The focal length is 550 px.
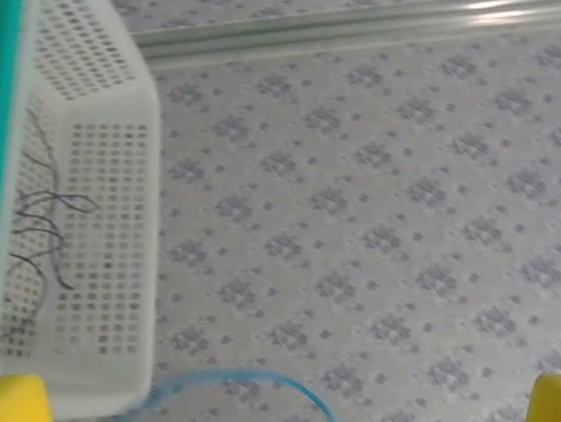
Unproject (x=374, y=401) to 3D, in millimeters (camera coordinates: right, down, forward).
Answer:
(116, 235, 686)

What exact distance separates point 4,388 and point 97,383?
452mm

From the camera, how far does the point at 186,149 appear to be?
783 mm

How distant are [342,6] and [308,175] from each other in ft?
0.777

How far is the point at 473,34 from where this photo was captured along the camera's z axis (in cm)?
76.8

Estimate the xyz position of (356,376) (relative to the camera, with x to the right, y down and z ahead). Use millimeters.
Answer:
(95, 206, 694)

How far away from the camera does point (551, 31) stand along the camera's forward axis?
758 mm

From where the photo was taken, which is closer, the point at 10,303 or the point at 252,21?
the point at 10,303

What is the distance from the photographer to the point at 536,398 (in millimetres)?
92

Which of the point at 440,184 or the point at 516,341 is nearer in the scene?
the point at 516,341

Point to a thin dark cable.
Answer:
[41, 218]

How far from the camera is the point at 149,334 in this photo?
54.8 cm

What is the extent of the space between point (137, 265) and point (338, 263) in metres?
0.275

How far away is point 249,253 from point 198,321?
0.111 metres

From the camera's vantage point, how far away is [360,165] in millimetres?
750

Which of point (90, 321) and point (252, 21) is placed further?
point (252, 21)

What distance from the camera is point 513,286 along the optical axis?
69.6cm

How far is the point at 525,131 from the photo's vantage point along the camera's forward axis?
734 millimetres
